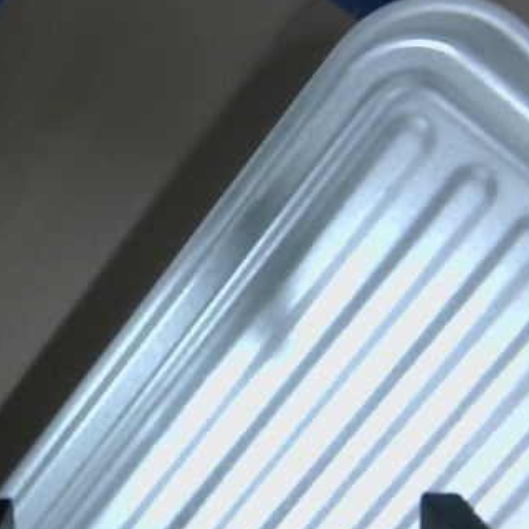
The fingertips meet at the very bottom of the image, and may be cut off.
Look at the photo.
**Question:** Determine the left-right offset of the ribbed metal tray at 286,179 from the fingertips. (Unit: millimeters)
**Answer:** 18 right

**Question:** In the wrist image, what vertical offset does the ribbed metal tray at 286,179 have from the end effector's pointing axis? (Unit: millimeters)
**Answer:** 71 up

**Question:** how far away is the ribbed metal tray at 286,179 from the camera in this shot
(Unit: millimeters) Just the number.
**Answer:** 179

